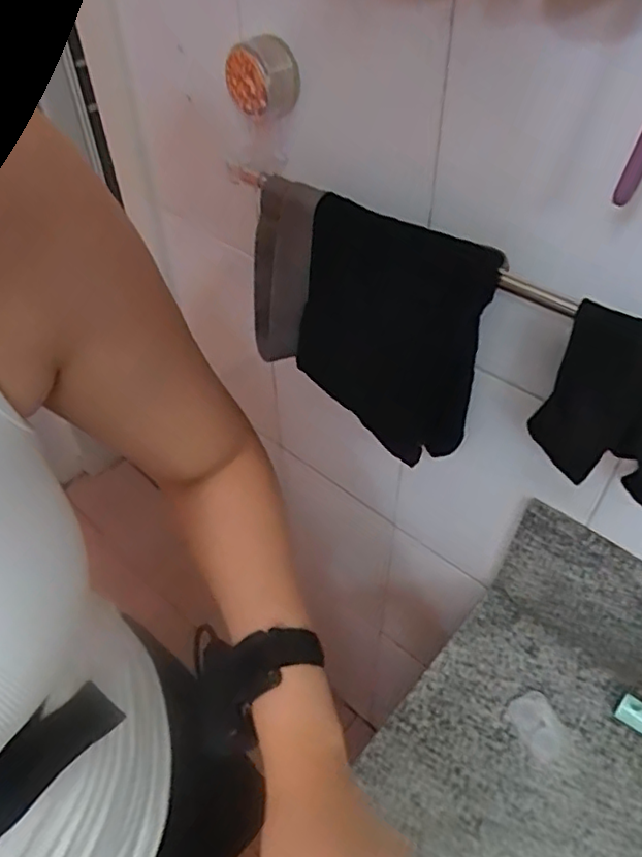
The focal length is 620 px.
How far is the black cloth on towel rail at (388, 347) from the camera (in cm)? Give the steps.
Endpoints: (451, 235), (399, 460)
Actual span ~ 19.4 cm
Apparent span = sqrt((451 - 399)**2 + (460 - 235)**2) = 231 px
Distance from the camera = focal length * actual span / apparent span = 620 * 19.4 / 231 = 52.1 cm
